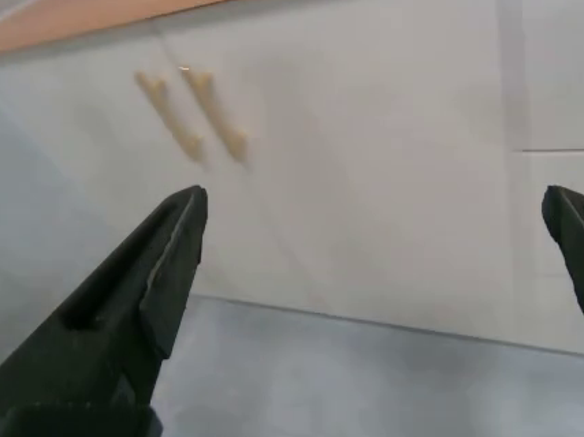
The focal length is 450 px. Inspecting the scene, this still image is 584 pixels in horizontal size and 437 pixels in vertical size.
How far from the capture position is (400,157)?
553 mm

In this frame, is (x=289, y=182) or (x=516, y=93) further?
(x=289, y=182)

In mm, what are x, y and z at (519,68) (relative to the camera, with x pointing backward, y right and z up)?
(-405, 218, 144)

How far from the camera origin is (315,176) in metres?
0.644

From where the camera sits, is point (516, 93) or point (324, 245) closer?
point (516, 93)

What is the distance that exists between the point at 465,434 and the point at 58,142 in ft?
2.960

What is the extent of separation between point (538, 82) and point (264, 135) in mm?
348

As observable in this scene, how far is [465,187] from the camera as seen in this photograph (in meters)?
0.546

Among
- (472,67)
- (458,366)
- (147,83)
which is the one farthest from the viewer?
(458,366)

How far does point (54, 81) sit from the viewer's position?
28.05 inches

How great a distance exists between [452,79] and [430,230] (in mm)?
251

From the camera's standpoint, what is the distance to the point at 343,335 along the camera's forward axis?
3.391 ft

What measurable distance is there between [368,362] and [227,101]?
64.0cm

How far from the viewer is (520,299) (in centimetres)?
67.3

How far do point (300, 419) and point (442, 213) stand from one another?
1.890 ft

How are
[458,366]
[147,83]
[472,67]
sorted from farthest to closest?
[458,366], [147,83], [472,67]

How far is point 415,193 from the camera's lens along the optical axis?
23.15 inches

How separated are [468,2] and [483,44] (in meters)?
0.044

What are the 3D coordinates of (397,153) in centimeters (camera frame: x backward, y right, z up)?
(-54.9, 13.2, 8.1)

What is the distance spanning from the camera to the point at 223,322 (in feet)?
3.942

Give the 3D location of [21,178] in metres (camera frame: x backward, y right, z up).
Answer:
(-0.887, -0.494, 0.075)

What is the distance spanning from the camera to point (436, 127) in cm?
49.6

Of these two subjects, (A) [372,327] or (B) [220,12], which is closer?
(B) [220,12]
